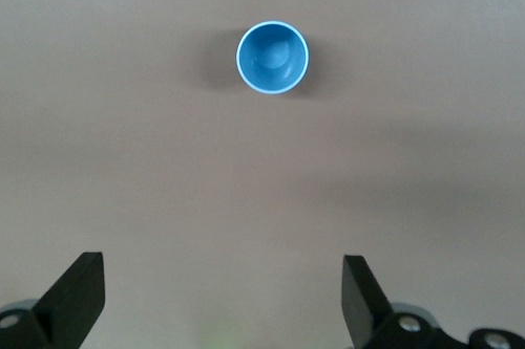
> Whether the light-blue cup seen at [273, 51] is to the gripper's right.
Yes
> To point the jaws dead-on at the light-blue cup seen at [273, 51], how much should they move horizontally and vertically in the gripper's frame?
1.6 inches right, then 4.0 inches up
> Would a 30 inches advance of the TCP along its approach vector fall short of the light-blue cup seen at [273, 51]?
No
